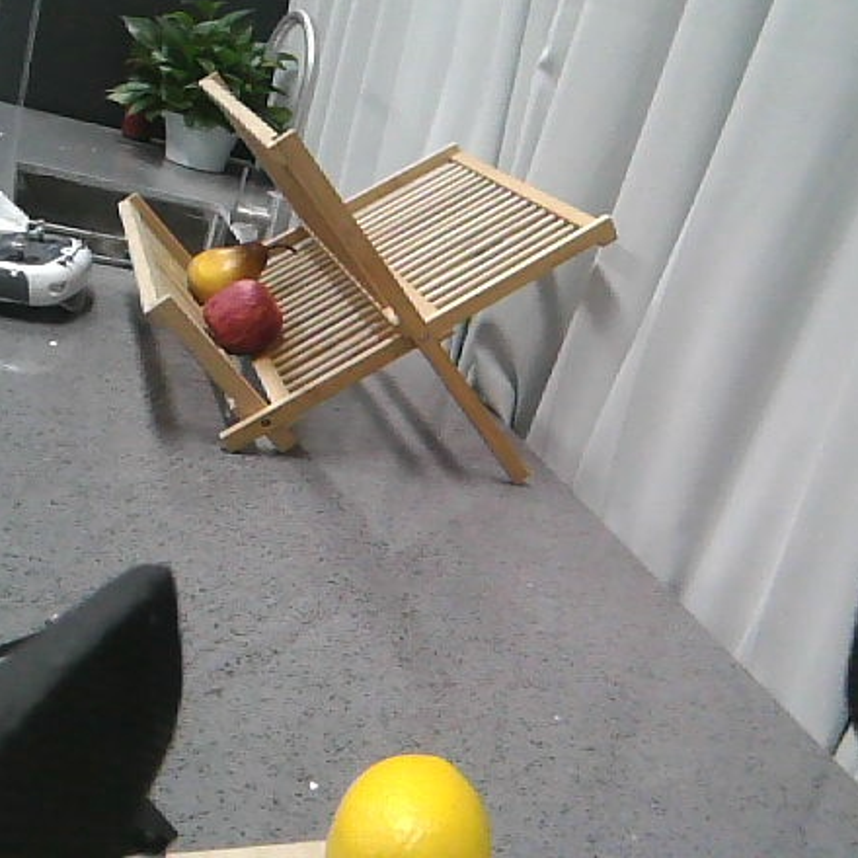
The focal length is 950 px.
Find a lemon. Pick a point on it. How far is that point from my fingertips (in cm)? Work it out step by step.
Where the fingertips would meet: pixel (538, 628), depth: about 11.7 cm
Lemon: pixel (412, 808), depth: about 37.1 cm
Ahead = object depth - fingertip depth = 37.1 - 11.7 = 25.4 cm
Right of the fingertips: about -4.7 cm
Down from the fingertips: about 13.8 cm
Distance = sqrt(ahead^2 + right^2 + down^2) = sqrt(25.4^2 + (-4.7)^2 + 13.8^2) = 29.3 cm
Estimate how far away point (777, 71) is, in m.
0.776
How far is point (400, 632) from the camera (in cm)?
63.5
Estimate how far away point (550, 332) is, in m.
1.063
